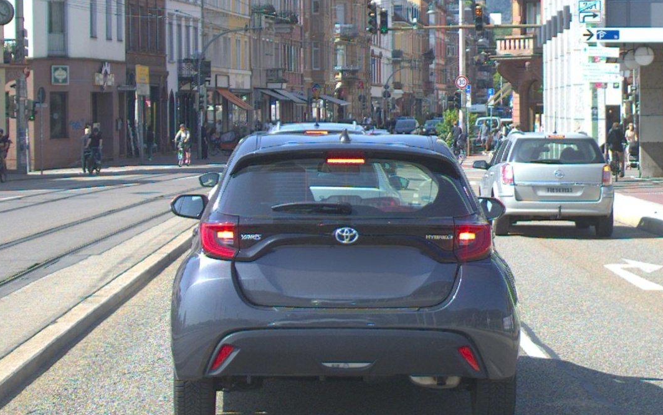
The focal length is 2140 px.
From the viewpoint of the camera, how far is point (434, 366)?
10303mm

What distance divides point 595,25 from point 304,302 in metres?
39.6

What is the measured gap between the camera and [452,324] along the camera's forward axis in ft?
33.9

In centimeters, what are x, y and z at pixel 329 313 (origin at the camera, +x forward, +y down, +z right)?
(1039, 51, -1)

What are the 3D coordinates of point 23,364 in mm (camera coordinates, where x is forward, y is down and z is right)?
(12683, 925, -1824)

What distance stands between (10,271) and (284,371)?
11.9 meters

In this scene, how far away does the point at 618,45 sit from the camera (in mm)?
49122

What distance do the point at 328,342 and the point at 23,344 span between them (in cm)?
412

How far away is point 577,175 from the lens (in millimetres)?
28943

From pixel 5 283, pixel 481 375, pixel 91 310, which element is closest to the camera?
pixel 481 375

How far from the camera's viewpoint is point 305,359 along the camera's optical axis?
1028 cm

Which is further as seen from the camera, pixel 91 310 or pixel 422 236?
pixel 91 310

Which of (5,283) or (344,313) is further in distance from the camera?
(5,283)

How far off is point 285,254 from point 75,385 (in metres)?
2.52

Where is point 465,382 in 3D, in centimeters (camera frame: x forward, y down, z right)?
(1053, 85, 66)

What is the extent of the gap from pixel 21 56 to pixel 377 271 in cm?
6978

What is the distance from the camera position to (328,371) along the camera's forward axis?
10.3 m

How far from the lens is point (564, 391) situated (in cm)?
1234

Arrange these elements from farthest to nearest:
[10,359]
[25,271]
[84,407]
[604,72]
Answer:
[604,72]
[25,271]
[10,359]
[84,407]

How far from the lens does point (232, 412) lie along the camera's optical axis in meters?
11.0

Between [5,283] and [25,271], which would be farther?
[25,271]

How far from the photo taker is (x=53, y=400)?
11.7m

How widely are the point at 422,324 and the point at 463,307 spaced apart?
0.21 meters
